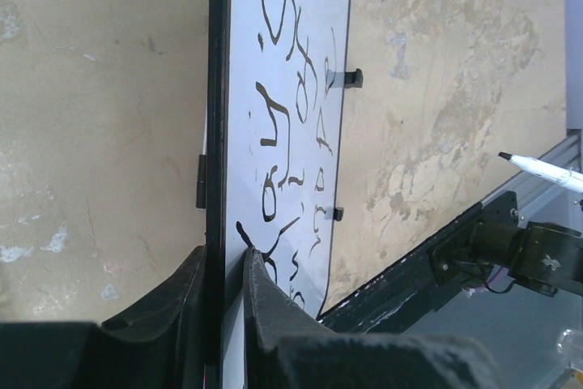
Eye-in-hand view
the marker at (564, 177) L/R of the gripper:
Right.
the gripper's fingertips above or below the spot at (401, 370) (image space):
Above.
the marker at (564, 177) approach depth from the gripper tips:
0.049 m.
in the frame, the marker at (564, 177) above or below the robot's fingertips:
Above.
